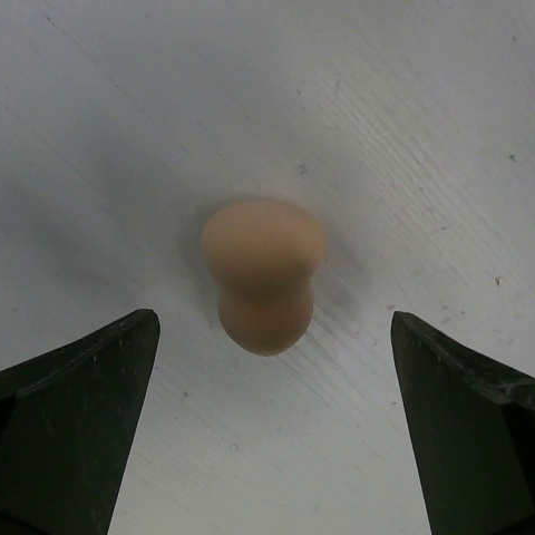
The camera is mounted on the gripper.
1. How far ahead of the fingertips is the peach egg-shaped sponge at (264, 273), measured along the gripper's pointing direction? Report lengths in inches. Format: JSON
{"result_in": 0.5}
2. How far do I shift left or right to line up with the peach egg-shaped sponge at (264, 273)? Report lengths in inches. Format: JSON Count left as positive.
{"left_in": 0.1}
